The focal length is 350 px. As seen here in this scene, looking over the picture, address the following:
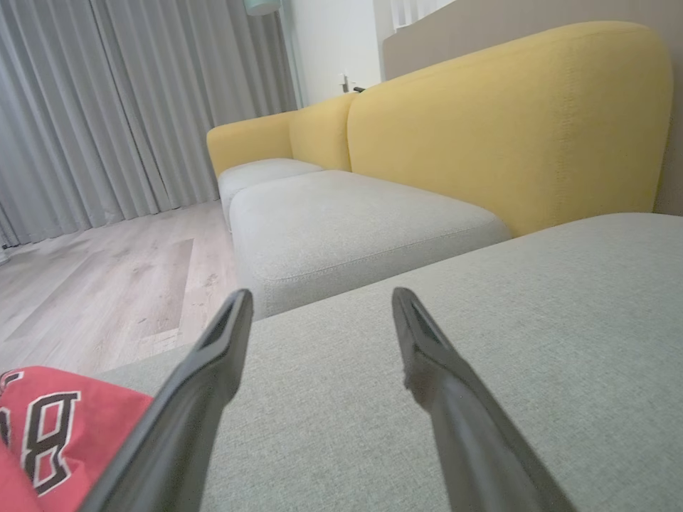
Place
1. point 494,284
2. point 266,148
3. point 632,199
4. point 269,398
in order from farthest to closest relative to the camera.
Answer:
point 266,148, point 632,199, point 494,284, point 269,398

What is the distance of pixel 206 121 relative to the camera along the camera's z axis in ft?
10.49

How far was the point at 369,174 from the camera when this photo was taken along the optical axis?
1.48 meters

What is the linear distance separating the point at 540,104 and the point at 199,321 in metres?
1.12

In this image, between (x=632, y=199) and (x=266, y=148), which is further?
(x=266, y=148)

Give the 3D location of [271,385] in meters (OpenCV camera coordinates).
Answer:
(-0.060, 0.110, 0.288)

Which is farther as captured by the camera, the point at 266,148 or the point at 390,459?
the point at 266,148

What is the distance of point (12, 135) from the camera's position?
2.69 metres

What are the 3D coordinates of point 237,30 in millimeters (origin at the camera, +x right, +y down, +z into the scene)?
(-915, -1995, 3070)

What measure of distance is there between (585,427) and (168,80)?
364.0 cm

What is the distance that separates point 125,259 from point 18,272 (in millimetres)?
835

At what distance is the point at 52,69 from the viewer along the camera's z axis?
105.10 inches

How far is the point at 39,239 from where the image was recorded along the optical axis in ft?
9.73

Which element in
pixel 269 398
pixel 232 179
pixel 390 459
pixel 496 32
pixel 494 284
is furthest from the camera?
pixel 232 179

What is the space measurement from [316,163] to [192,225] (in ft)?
3.57

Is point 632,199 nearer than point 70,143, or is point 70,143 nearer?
point 632,199

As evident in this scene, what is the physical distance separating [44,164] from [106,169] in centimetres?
49.4

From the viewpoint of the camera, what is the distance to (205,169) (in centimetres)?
330.5

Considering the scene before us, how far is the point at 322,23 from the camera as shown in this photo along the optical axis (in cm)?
227.8

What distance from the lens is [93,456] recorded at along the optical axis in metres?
0.18

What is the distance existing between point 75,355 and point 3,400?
1.16 metres

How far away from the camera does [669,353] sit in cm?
26.1

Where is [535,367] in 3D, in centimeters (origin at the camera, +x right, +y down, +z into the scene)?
(14.5, 8.4, 26.3)
